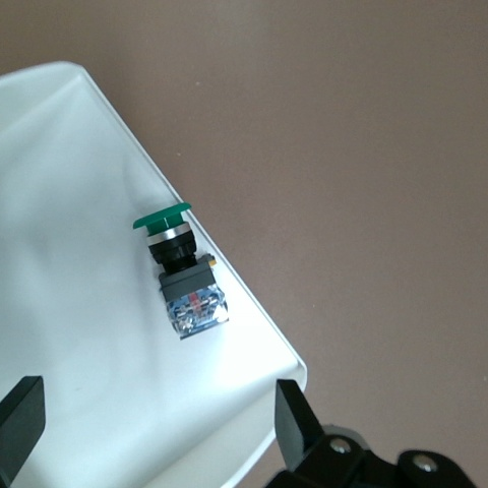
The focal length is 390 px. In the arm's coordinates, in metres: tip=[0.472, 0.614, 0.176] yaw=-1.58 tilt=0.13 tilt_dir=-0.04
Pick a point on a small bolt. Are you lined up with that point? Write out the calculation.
Small bolt: pixel (423, 462)
Going straight down, the gripper lands at: (173, 327)
Gap right in the image ≈ 0.068 m
Gap up in the image ≈ 0.005 m, ignoring height (the point only appears below the landing spot because of the viewpoint)
Image right, in the arm's axes = (cos(yaw), sin(yaw)) = (cos(-1.58), sin(-1.58)) = (-0.009, -1.000)
Image up, in the arm's axes = (-sin(yaw), cos(yaw)) = (1.000, -0.009)
Move = gap right × image right + gap up × image up = 0.068 × (-0.009, -1.000) + 0.005 × (1.000, -0.009) = (0.004, -0.068) m
Goal = tip + move = (0.472, 0.614) + (0.004, -0.068) = (0.476, 0.546) m
Distance to move = √(0.004² + (-0.068)²) = 0.068 m
Lined up (within 0.02 m)? 0.068 ≥ 0.02, so no
